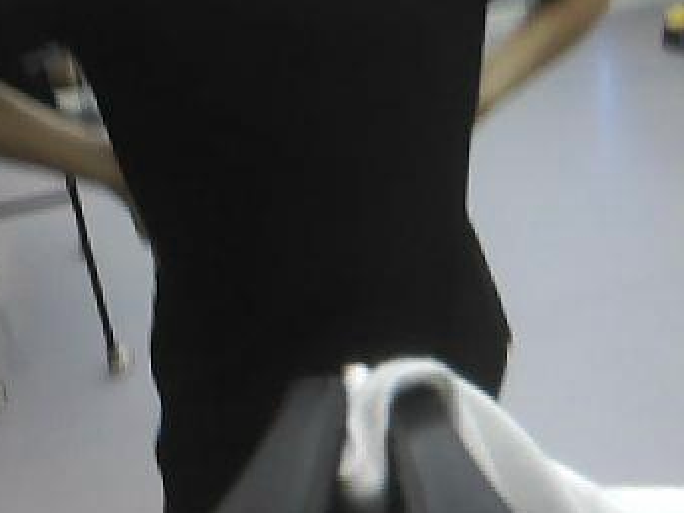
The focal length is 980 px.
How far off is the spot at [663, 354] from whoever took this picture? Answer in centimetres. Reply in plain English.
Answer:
Relative to the camera, the spot at [663, 354] sits at a depth of 265.0 cm.
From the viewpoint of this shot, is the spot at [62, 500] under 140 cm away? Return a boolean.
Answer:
false
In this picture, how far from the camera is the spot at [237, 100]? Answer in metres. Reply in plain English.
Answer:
From the viewpoint of this photo, the spot at [237, 100] is 0.839 m away.
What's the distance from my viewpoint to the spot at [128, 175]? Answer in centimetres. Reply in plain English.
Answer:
From the viewpoint of this photo, the spot at [128, 175] is 92.8 cm away.
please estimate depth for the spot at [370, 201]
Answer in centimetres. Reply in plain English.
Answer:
Relative to the camera, the spot at [370, 201] sits at a depth of 92.3 cm.
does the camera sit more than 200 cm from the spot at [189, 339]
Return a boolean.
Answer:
false
